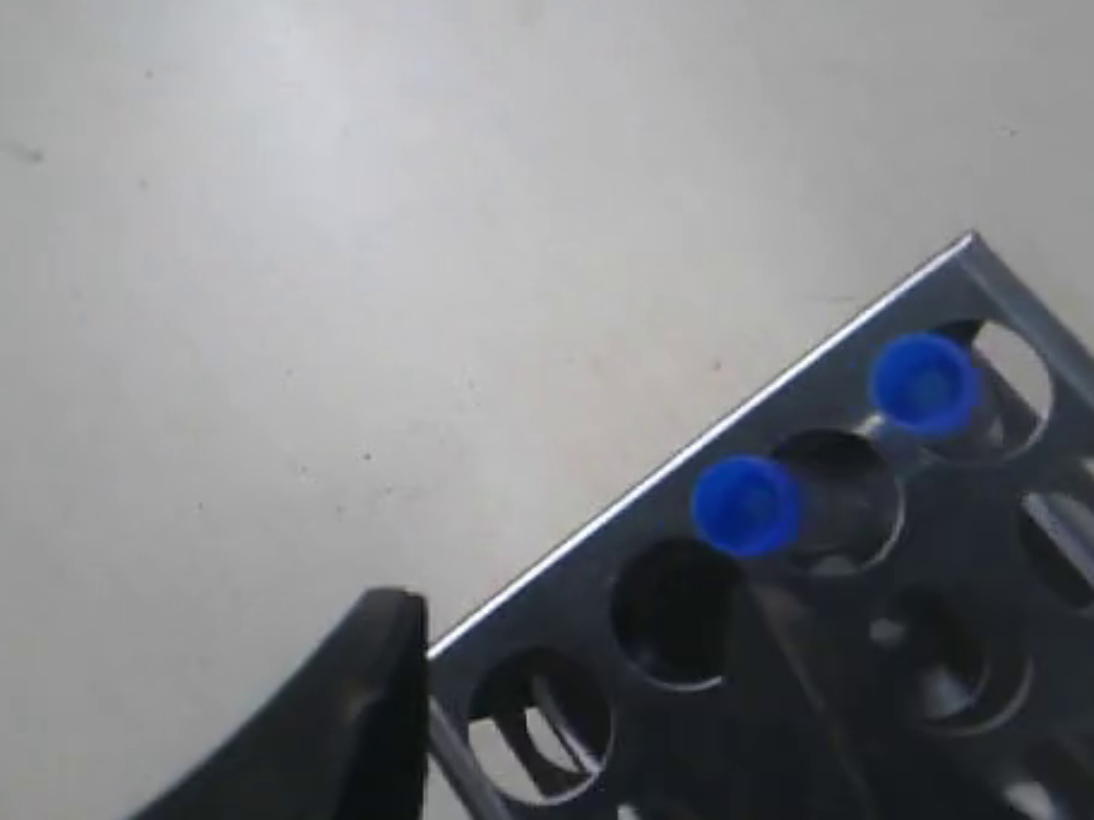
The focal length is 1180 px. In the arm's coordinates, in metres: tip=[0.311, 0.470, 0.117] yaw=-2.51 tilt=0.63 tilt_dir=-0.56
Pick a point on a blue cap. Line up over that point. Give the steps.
Blue cap: pixel (744, 496)
Spot straight below the gripper: (662, 660)
Offset right in the image ~ 0.015 m
Offset up in the image ~ 0.019 m
Image right, in the arm's axes = (cos(yaw), sin(yaw)) = (cos(-2.51), sin(-2.51)) = (-0.807, -0.590)
Image up, in the arm's axes = (-sin(yaw), cos(yaw)) = (0.590, -0.807)
Move = offset right * image right + offset up * image up = 0.015 * (-0.807, -0.590) + 0.019 * (0.590, -0.807) = (-0.001, -0.024) m
Target = tip + move = (0.311, 0.470) + (-0.001, -0.024) = (0.310, 0.446) m
Distance to move = sqrt((-0.001)**2 + (-0.024)**2) = 0.024 m
Already lined up (within 0.02 m)? 0.024 >= 0.02, so no
